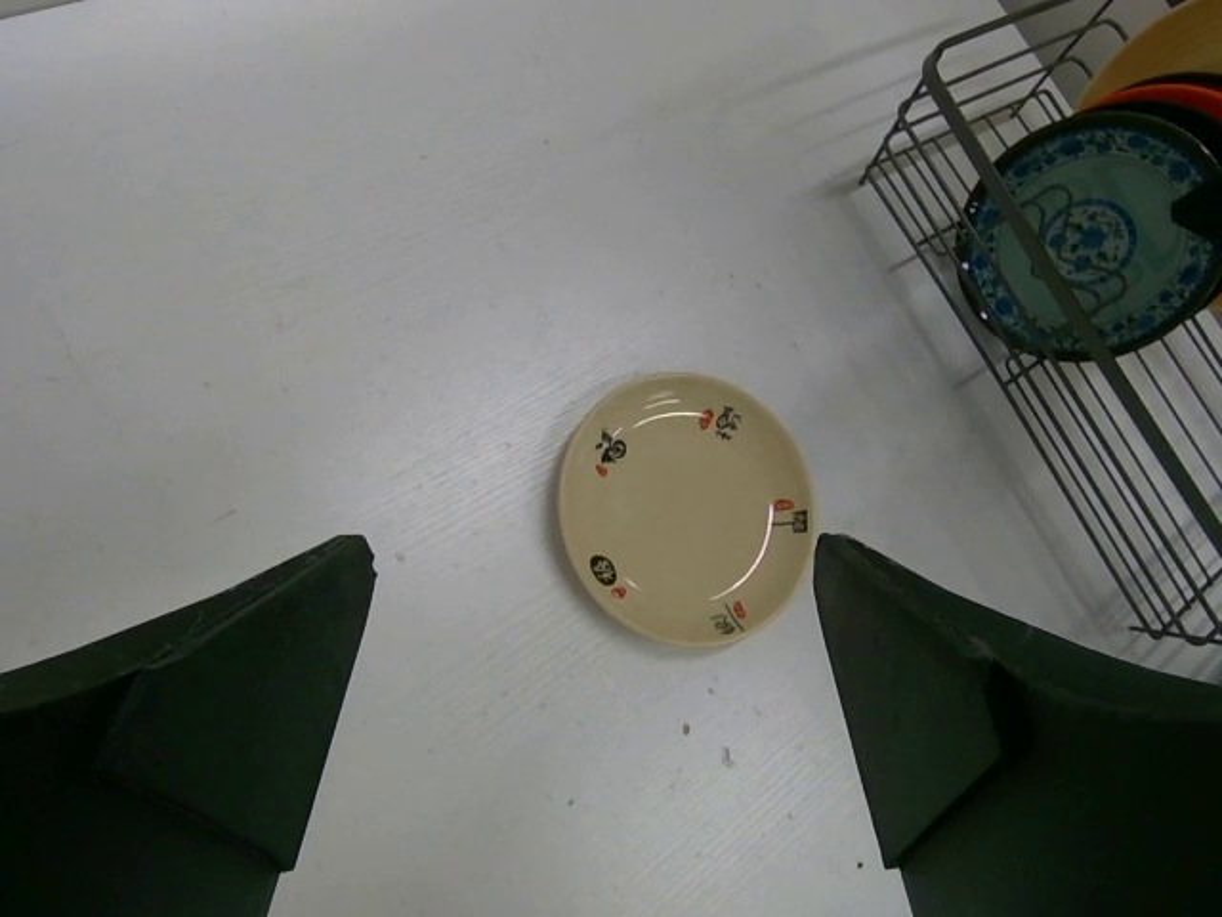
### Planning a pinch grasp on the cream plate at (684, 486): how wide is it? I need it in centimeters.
roughly 14.8 centimeters

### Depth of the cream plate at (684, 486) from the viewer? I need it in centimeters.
roughly 42.1 centimeters

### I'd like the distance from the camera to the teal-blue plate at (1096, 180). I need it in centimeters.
roughly 45.3 centimeters

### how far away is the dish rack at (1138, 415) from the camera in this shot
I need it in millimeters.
roughly 410 millimeters

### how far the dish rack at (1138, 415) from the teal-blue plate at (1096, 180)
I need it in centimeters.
roughly 15.3 centimeters

